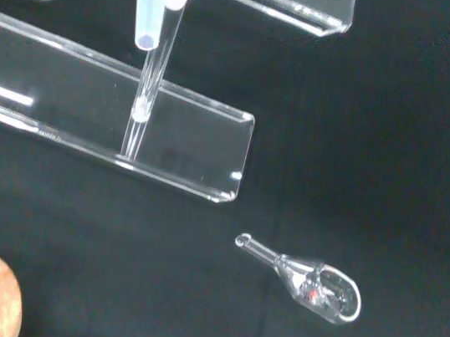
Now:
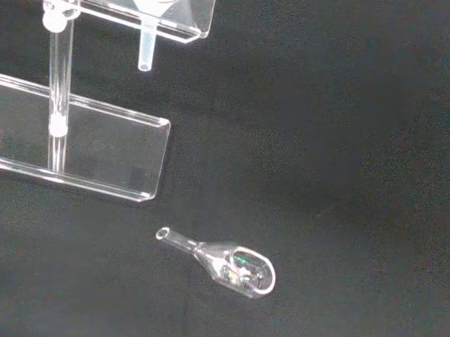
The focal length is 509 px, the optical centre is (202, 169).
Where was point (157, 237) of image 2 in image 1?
[237, 243]
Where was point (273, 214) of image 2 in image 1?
[358, 232]
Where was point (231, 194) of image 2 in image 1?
[314, 204]
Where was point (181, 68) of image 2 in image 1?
[267, 59]
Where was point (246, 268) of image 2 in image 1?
[328, 288]
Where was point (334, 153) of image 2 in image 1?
[425, 171]
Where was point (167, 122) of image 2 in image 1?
[251, 118]
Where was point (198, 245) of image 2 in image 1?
[280, 257]
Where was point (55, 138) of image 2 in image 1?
[136, 123]
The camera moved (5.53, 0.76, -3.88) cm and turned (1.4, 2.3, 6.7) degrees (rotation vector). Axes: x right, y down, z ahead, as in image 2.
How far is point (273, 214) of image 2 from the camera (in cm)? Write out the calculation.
Match in image 1: (358, 232)
Lens distortion: small
Without the rotation = (358, 232) rotated by (-1.4, -2.3, -6.7) degrees = (343, 227)
Disparity in x = 343 − 273 = 70 px
Pixels from centre = 343 − 202 = 141 px
Depth = (focal length × move right − pixels from centre × move ahead) ÷ disparity = (509 × 5.53 − 141 × (-3.88)) ÷ 70 = (2814.77 − (-547.08)) ÷ 70 = 3361.85 ÷ 70 = 48.0 cm
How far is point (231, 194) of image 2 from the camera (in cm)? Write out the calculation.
Match in image 1: (314, 204)
Lens distortion: small
Without the rotation = (314, 204) rotated by (-1.4, -2.3, -6.7) degrees = (297, 204)
Disparity in x = 297 − 231 = 66 px
Pixels from centre = 297 − 202 = 95 px
Depth = (focal length × move right − pixels from centre × move ahead) ÷ disparity = (509 × 5.53 − 95 × (-3.88)) ÷ 66 = (2814.77 − (-368.6)) ÷ 66 = 3183.37 ÷ 66 = 48.2 cm
